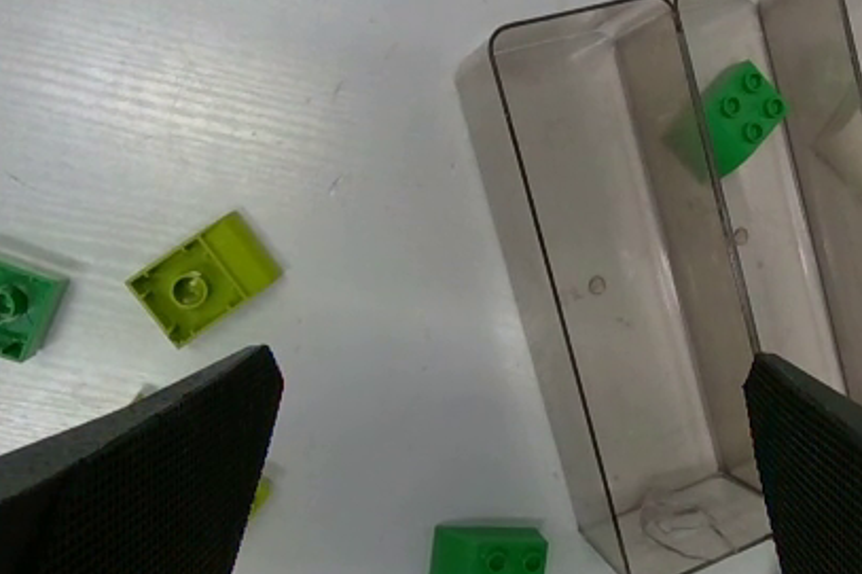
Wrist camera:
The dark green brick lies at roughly 35 cm from the camera.
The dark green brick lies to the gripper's left.
